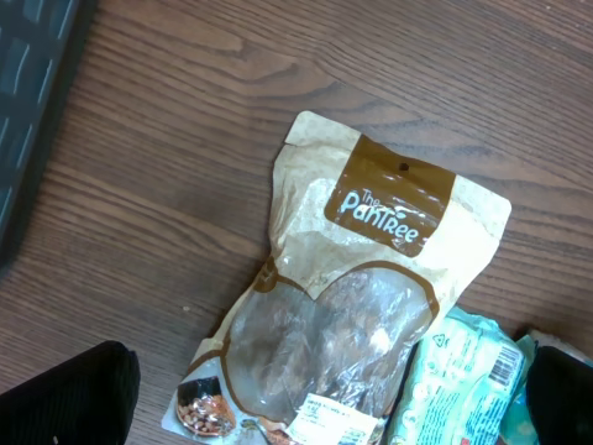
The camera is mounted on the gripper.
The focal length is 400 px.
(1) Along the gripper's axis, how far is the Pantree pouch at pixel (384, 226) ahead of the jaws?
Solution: Around 154 millimetres.
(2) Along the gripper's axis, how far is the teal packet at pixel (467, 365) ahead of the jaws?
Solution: Around 130 millimetres.
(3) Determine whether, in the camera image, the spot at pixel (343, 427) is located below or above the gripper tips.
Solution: Below.
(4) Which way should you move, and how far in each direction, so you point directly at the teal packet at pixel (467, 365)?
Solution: Right 95 millimetres; down 132 millimetres.
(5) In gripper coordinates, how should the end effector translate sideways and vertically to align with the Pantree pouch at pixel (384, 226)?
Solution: Right 36 millimetres; down 40 millimetres.
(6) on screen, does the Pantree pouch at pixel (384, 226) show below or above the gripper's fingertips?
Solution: Above.
